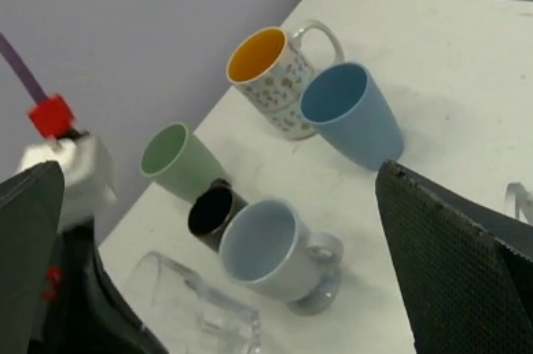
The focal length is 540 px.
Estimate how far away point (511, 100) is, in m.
0.520
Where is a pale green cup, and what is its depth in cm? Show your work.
Pixel: (177, 162)
Edges: (162, 186), (204, 144)
Size in pixels = √((204 - 162)² + (186 - 144)²) = 59 px
Actual size ≈ 7.1 cm
Distance = focal length · actual size / size in pixels = 540 · 7.1 / 59 = 65.0 cm
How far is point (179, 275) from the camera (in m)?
0.375
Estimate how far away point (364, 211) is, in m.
0.546
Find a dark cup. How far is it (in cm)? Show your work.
Pixel: (217, 206)
Edges: (198, 239), (230, 188)
Size in pixels = √((230 - 198)² + (239 - 188)²) = 60 px
Actual size ≈ 6.3 cm
Distance = focal length · actual size / size in pixels = 540 · 6.3 / 60 = 56.7 cm
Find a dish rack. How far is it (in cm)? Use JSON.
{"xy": [522, 203], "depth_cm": 37.1}
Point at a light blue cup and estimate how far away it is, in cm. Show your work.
Pixel: (364, 142)
Edges: (323, 137), (385, 99)
Size in pixels = √((385 - 323)² + (137 - 99)²) = 73 px
Actual size ≈ 6.9 cm
Distance = focal length · actual size / size in pixels = 540 · 6.9 / 73 = 51.0 cm
